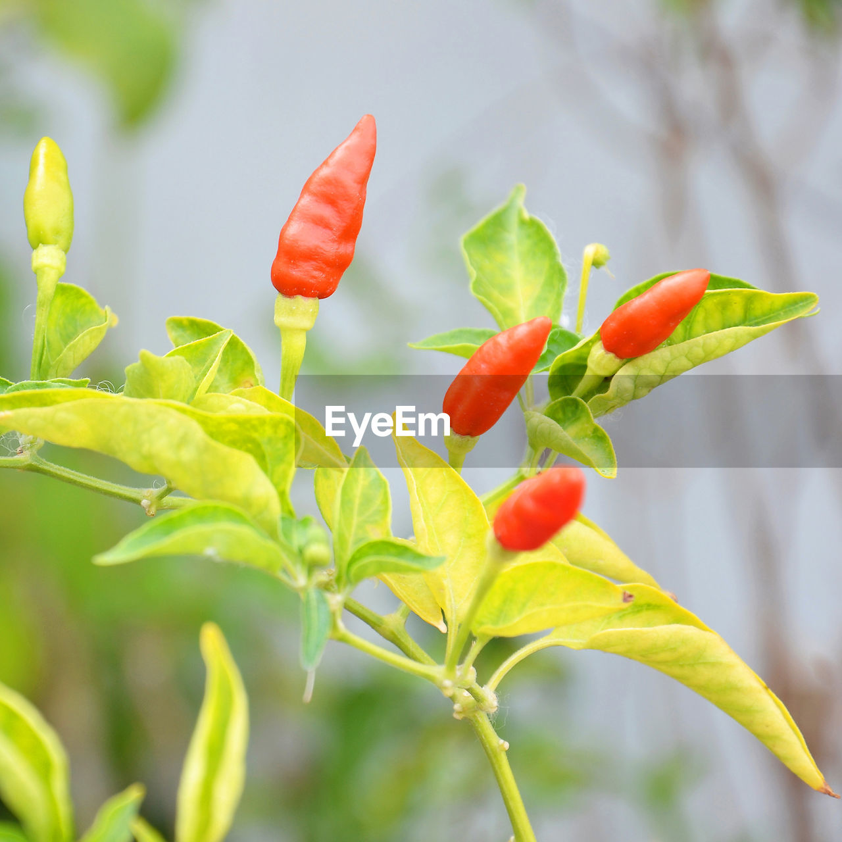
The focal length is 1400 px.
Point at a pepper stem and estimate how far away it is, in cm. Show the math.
Pixel: (477, 600)
Edge pixels: (446, 673), (500, 546)
Size in the image = sqrt((500 - 446)^2 + (673 - 546)^2) = 138 px
Real size: about 1.8 cm
Depth = focal length * real size / size in the image = 1400 * 1.8 / 138 = 18.3 cm
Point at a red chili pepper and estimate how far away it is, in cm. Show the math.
Pixel: (326, 218)
Edge pixels: (292, 295), (370, 116)
Size in the image = sqrt((370 - 292)^2 + (295 - 116)^2) = 195 px
Real size: about 3.0 cm
Depth = focal length * real size / size in the image = 1400 * 3.0 / 195 = 21.5 cm
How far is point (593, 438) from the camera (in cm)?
21.6
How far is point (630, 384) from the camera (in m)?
0.215
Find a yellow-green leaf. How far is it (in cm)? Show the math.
Pixel: (704, 339)
Edge pixels: (588, 403), (810, 292)
Size in the image = sqrt((810 - 588)^2 + (403 - 292)^2) = 248 px
Real size: about 3.8 cm
Depth = focal length * real size / size in the image = 1400 * 3.8 / 248 = 21.5 cm
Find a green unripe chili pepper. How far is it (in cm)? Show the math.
Pixel: (47, 231)
Edge pixels: (41, 378), (50, 139)
Size in the image = sqrt((50 - 41)^2 + (378 - 139)^2) = 239 px
Real size: about 3.9 cm
Depth = focal length * real size / size in the image = 1400 * 3.9 / 239 = 22.8 cm
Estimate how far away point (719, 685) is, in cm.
19.8
